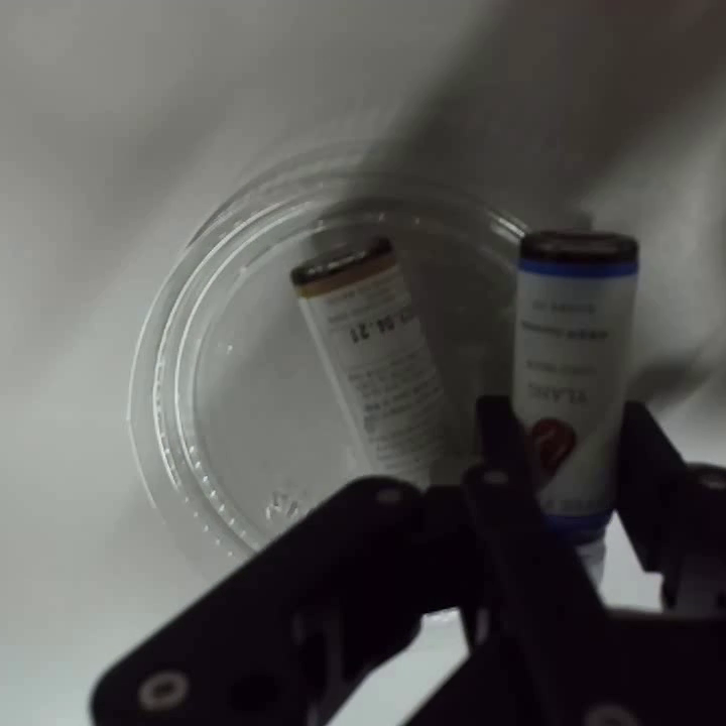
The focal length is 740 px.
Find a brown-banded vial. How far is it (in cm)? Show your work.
Position in the image: (349, 283)
Endpoints: (333, 385), (429, 350)
Span in the image = √((429 - 333)² + (385 - 350)²) = 102 px
Real span ≈ 2.3 cm
Distance from the camera = focal length × real span / span in the image = 740 × 2.3 / 102 = 16.7 cm
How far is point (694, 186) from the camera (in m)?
0.17
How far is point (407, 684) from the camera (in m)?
0.22
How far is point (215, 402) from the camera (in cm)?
19.6
